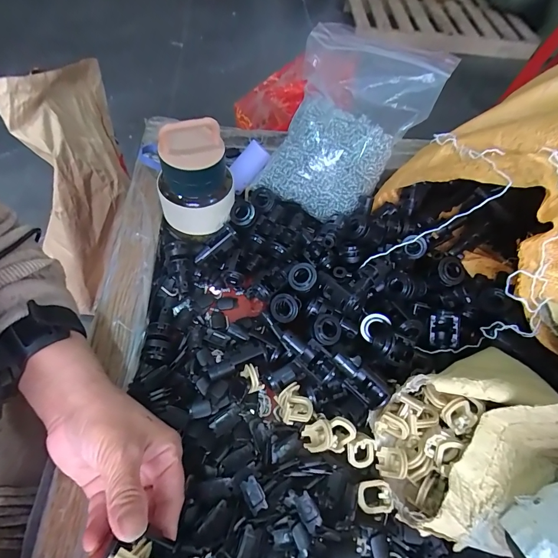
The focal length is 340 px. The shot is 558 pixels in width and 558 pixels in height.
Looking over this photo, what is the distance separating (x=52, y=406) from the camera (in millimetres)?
230

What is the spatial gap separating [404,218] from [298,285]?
0.161 meters

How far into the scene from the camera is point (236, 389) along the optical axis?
300 millimetres

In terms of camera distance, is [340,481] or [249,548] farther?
[340,481]

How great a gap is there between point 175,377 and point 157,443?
6.9 cm

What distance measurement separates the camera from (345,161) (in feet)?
1.170

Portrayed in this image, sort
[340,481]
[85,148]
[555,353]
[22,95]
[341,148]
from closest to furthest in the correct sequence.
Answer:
[340,481]
[555,353]
[341,148]
[22,95]
[85,148]

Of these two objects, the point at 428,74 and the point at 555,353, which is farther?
the point at 428,74

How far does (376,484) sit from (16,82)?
0.816 m

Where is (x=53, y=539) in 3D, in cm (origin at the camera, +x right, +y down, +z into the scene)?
(-15.5, 17.9, 23.3)

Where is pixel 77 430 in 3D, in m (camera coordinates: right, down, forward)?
(-0.127, 0.096, 0.215)

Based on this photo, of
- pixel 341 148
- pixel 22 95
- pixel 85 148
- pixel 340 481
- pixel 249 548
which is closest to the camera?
pixel 249 548

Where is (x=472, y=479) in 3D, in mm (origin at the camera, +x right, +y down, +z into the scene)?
(138, 144, 243)

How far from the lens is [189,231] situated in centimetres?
36.5

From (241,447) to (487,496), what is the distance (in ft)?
0.597

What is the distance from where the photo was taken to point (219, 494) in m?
0.250

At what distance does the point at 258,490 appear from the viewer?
25.3 centimetres

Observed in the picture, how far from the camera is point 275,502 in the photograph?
25.5cm

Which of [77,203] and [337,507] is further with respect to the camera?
[77,203]

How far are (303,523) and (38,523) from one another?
18.8 cm

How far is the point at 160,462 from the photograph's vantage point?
0.757 feet

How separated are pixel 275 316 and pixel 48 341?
7.07 inches

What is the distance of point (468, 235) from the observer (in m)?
0.376
